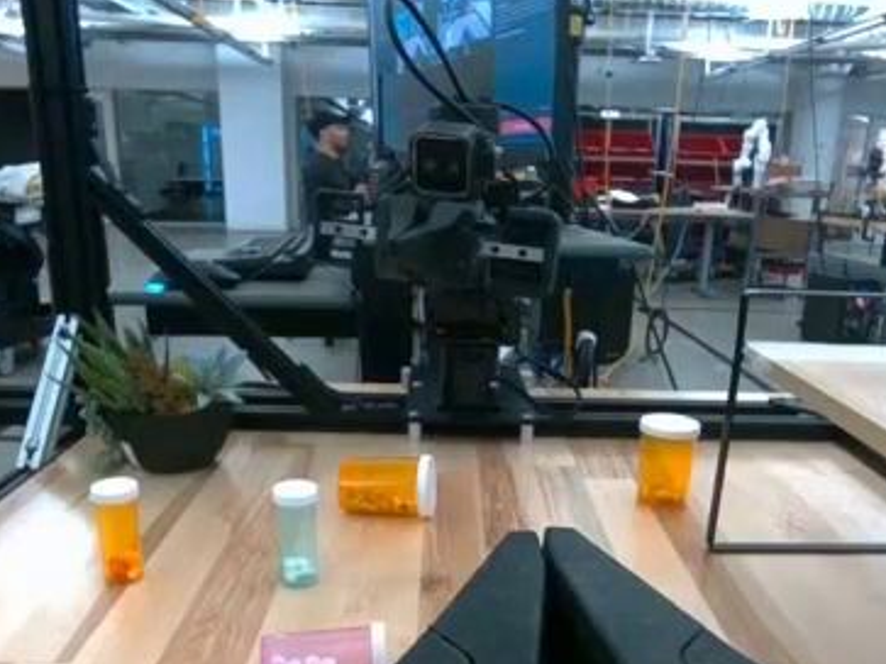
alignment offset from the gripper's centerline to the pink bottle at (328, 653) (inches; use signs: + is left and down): (3.4, 8.2)
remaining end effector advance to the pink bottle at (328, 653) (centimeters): 26.1
